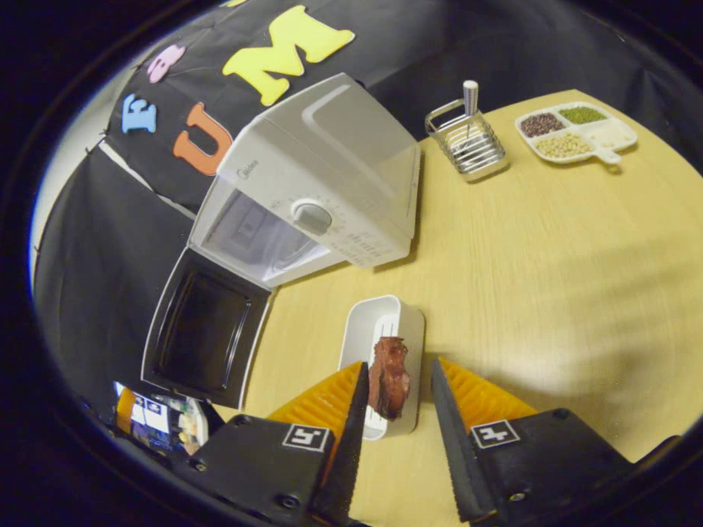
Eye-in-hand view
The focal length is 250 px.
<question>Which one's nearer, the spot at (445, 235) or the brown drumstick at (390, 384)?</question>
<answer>The brown drumstick at (390, 384) is closest.</answer>
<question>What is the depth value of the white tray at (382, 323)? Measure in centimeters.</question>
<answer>Looks like 25.8 cm.</answer>
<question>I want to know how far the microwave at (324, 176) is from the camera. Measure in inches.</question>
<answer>Its depth is about 8.3 in.</answer>
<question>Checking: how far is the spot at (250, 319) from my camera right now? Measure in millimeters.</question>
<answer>About 517 mm from the camera.</answer>
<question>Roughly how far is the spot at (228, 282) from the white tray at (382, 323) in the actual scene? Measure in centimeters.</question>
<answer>Roughly 39.4 cm in a straight line.</answer>
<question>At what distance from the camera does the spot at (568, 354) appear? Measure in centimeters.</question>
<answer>11.8 cm from the camera.</answer>
